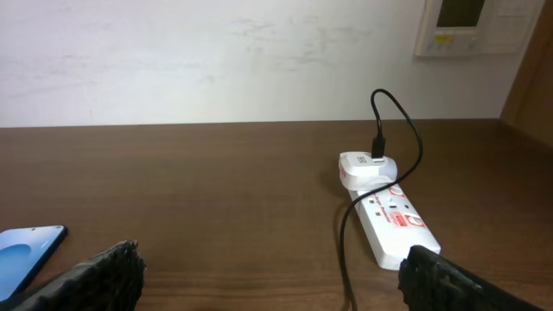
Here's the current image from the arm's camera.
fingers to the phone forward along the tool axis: 0.164 m.
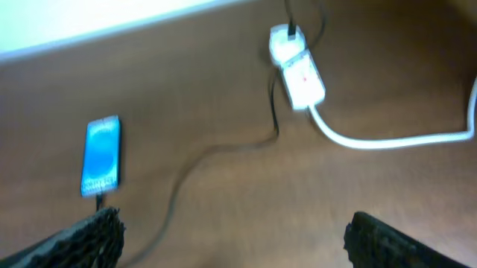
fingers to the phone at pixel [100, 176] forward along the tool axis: 0.307 m.
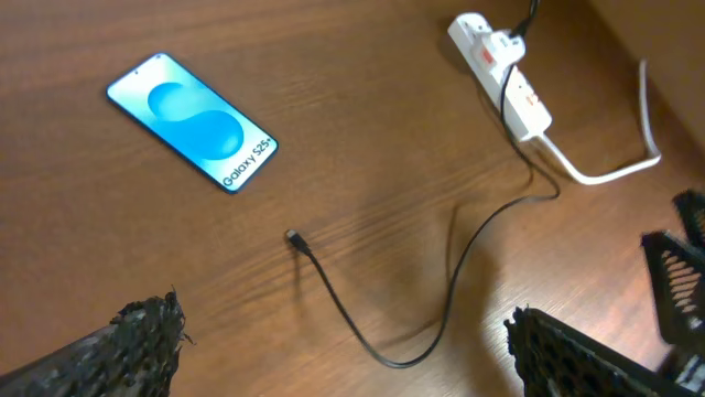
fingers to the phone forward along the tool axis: 0.282 m.
